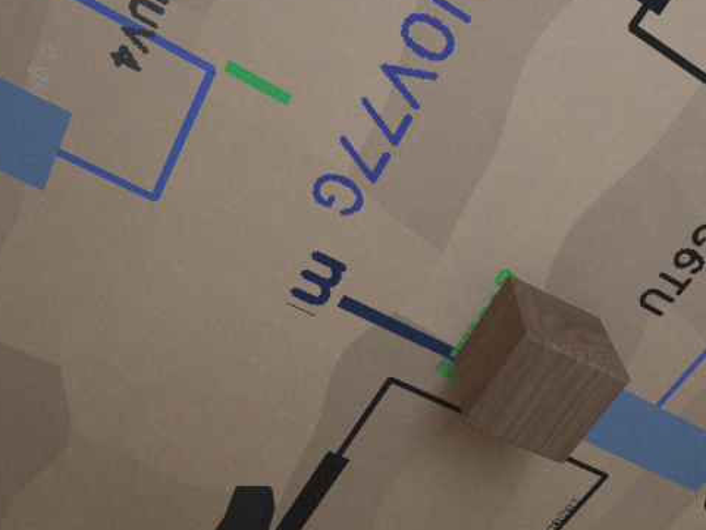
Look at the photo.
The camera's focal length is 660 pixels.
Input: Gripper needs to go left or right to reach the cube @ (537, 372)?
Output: right
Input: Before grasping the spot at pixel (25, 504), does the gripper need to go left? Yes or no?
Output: yes
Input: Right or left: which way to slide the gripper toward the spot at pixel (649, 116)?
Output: right
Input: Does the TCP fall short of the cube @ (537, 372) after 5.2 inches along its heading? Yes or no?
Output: no
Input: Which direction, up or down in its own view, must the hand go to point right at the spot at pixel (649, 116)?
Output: up
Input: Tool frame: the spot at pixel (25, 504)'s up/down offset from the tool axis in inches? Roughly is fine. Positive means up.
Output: -3
